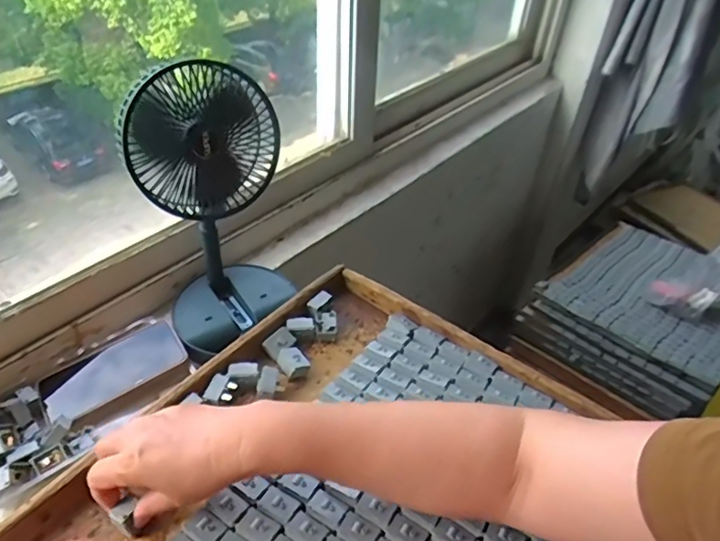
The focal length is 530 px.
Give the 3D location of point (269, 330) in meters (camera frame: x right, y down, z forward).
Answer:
(-0.098, 0.064, 0.569)

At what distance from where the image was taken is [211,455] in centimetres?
36.7

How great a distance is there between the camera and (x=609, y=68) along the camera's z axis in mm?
1156

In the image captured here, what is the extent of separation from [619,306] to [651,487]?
104.1 centimetres

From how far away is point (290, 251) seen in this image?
82.4 centimetres

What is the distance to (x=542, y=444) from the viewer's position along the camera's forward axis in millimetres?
368

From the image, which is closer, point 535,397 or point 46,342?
point 535,397

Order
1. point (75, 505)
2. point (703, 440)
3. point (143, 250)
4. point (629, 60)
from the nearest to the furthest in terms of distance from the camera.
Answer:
point (703, 440) → point (75, 505) → point (143, 250) → point (629, 60)

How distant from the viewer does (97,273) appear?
0.640 m

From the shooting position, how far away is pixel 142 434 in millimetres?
385

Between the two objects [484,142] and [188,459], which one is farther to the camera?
[484,142]

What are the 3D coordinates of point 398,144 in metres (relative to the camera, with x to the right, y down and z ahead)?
(0.070, -0.225, 0.948)

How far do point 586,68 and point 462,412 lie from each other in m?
1.418

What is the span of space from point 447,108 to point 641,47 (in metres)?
0.380

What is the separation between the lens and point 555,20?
1.271 metres

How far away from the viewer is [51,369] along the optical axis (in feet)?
2.026

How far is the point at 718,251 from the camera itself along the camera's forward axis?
1.299 m

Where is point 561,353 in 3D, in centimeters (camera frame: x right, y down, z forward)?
(49.5, 20.3, 129.8)

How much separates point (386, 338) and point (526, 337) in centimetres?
87.0

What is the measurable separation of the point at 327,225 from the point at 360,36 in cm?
29.0

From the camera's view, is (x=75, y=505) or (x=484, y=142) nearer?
(x=75, y=505)

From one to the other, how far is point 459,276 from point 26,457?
121.4 centimetres

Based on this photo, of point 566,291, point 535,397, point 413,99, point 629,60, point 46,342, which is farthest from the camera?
point 566,291
